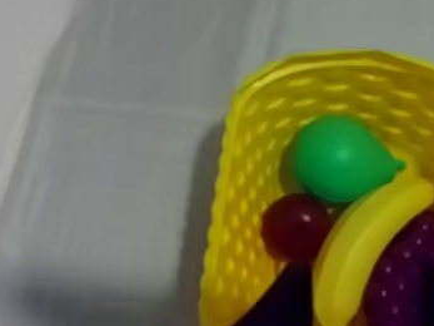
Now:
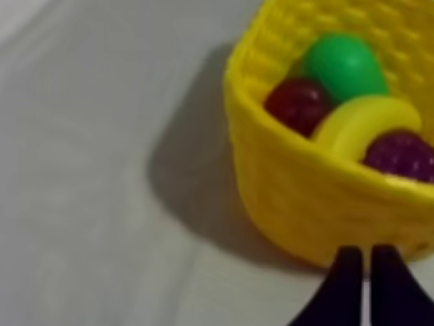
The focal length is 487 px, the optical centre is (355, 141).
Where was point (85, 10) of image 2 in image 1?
[64, 113]
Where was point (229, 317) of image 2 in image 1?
out of view
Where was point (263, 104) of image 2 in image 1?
[261, 232]
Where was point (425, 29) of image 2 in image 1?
[422, 91]
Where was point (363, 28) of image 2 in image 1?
[350, 98]
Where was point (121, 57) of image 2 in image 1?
[114, 173]
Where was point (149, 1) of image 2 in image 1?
[123, 78]
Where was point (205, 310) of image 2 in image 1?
out of view
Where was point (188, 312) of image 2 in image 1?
out of view
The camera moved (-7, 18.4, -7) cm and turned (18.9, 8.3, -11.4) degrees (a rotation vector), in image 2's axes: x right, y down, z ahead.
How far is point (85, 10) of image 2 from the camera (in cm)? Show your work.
Match in image 1: (64, 113)
Lens distortion: too large to triangulate
Estimated depth ≈ 45.5 cm
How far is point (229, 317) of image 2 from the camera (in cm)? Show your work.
Match in image 1: out of view, so can't triangulate
Estimated depth ≈ 27.2 cm
